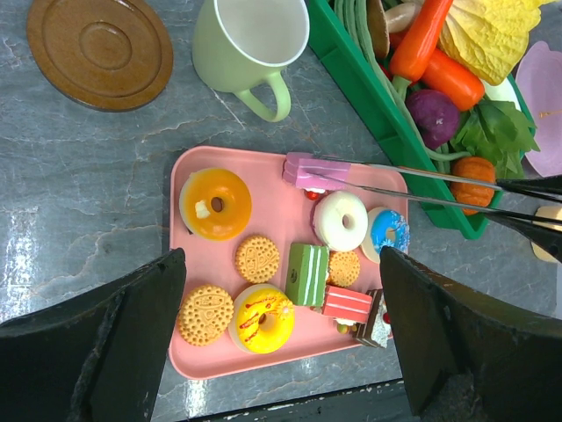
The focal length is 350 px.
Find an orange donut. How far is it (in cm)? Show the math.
Position in the image: (215, 200)
Edge pixels: (179, 204), (251, 204)
Apparent span = 251 − 179 = 72 px
Real span ≈ 6.6 cm
Distance = focal length × real span / apparent span = 350 × 6.6 / 72 = 32.1 cm
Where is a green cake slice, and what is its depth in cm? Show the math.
Position in the image: (307, 272)
Edge pixels: (303, 305), (310, 246)
Apparent span = √((310 − 303)² + (305 − 246)²) = 59 px
Real span ≈ 6.2 cm
Distance = focal length × real span / apparent span = 350 × 6.2 / 59 = 36.8 cm
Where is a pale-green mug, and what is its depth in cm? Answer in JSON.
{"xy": [247, 40], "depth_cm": 33.4}
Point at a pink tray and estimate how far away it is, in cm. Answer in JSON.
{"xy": [277, 202], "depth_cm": 37.5}
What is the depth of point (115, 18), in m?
0.29
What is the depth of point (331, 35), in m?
0.35
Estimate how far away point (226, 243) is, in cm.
34.5
